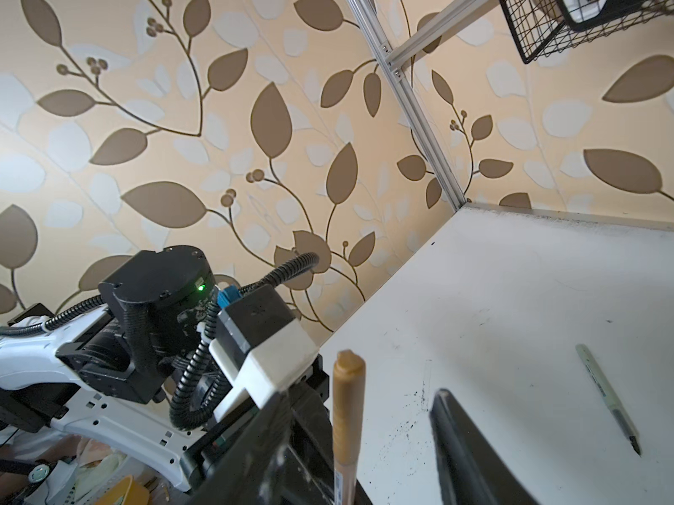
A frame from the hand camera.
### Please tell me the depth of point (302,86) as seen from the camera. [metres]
About 0.695 m.

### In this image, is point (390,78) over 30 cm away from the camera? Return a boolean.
True

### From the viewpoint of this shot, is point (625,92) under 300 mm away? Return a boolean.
False

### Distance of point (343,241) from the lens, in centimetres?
I'd say 81.6 cm.

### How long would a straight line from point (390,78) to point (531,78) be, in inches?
Roughly 14.8 in in a straight line.

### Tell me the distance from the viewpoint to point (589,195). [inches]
The depth is 19.6 in.

